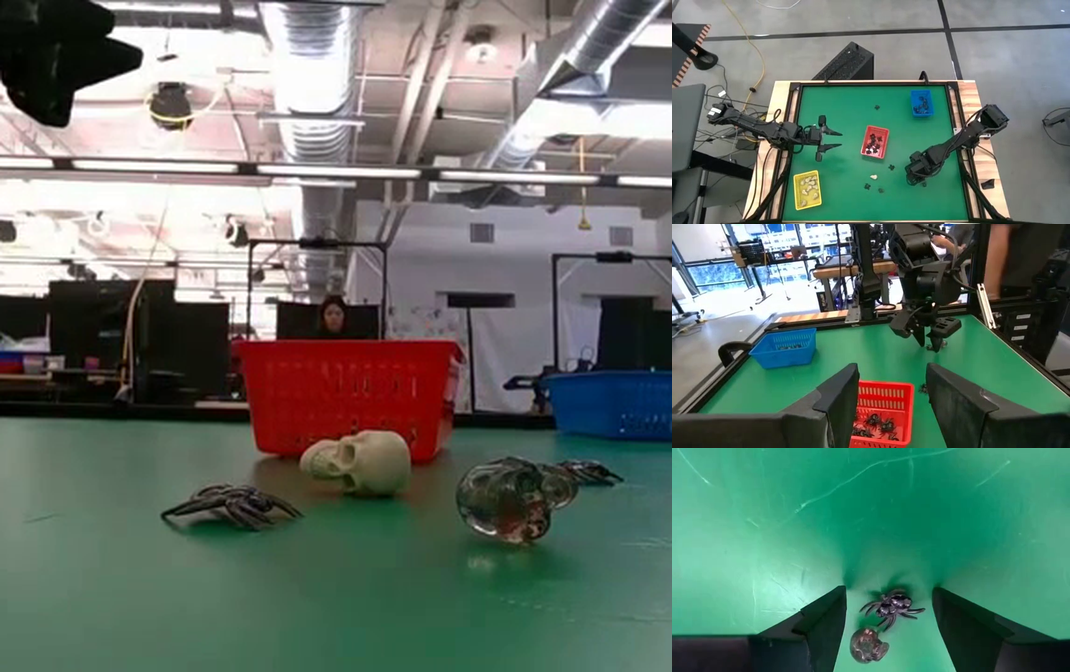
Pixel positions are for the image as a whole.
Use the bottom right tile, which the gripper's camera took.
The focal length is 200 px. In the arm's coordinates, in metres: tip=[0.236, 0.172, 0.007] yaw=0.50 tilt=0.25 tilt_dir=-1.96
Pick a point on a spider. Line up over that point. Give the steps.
Spider: at (891, 606)
Spot straight below the gripper: (892, 595)
Gap right in the image ≈ 0.001 m
Gap up in the image ≈ -0.003 m
Image right, in the arm's axes = (cos(yaw), sin(yaw)) = (cos(0.50), sin(0.50)) = (0.878, 0.479)
Image up, in the arm's axes = (-sin(yaw), cos(yaw)) = (-0.479, 0.878)
Move = gap right × image right + gap up × image up = 0.001 × (0.878, 0.479) + (-0.003) × (-0.479, 0.878) = (0.002, -0.002) m
Target = tip + move = (0.236, 0.172) + (0.002, -0.002) = (0.238, 0.170) m
Distance to move = √(0.002² + (-0.002)²) = 0.003 m
Lined up before moving (within 0.02 m)? 0.003 < 0.02, so yes
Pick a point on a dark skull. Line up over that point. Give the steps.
Dark skull: at (869, 644)
Spot straight below the gripper: (892, 595)
Gap right in the image ≈ -0.009 m
Gap up in the image ≈ -0.023 m
Image right, in the arm's axes = (cos(yaw), sin(yaw)) = (cos(0.50), sin(0.50)) = (0.878, 0.479)
Image up, in the arm's axes = (-sin(yaw), cos(yaw)) = (-0.479, 0.878)
Move = gap right × image right + gap up × image up = -0.009 × (0.878, 0.479) + (-0.023) × (-0.479, 0.878) = (0.003, -0.025) m
Target = tip + move = (0.236, 0.172) + (0.003, -0.025) = (0.239, 0.147) m
Distance to move = √(0.003² + (-0.025)²) = 0.025 m
Lined up before moving (within 0.02 m)? 0.025 ≥ 0.02, so no
